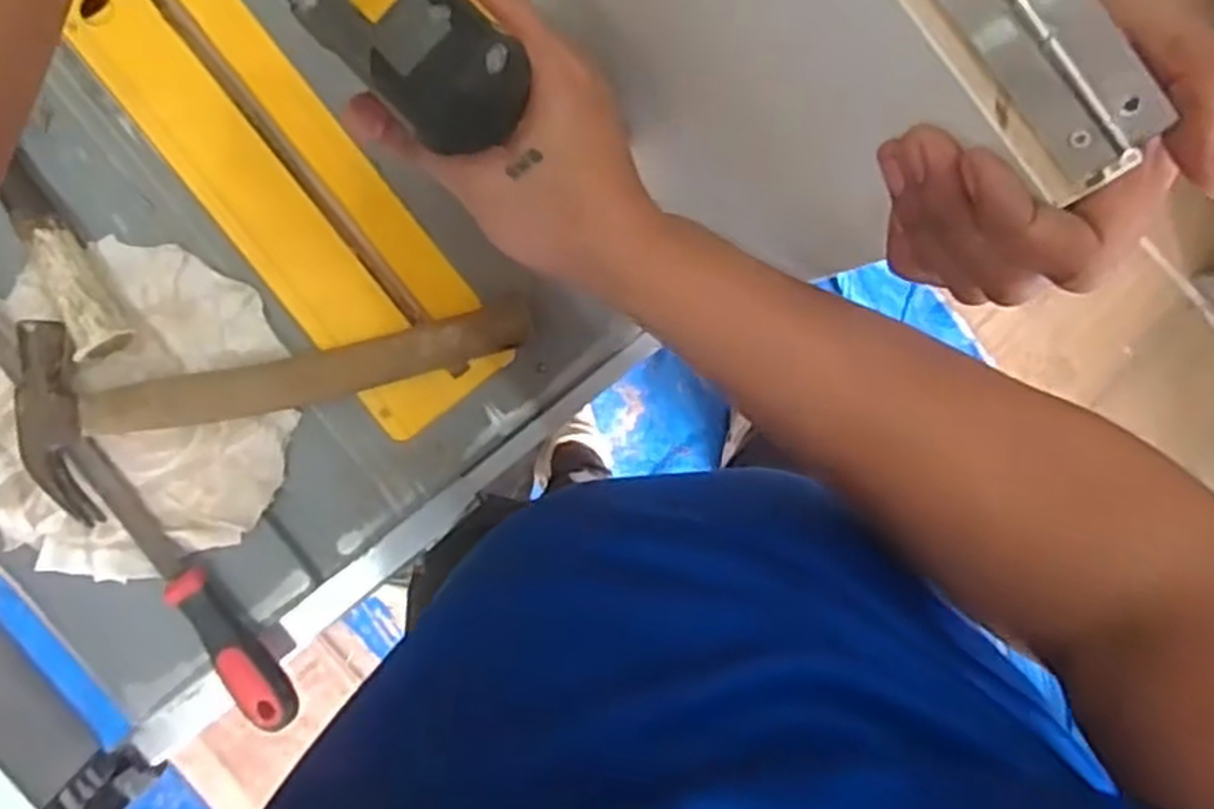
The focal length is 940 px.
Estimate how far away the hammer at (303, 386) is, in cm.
55.6
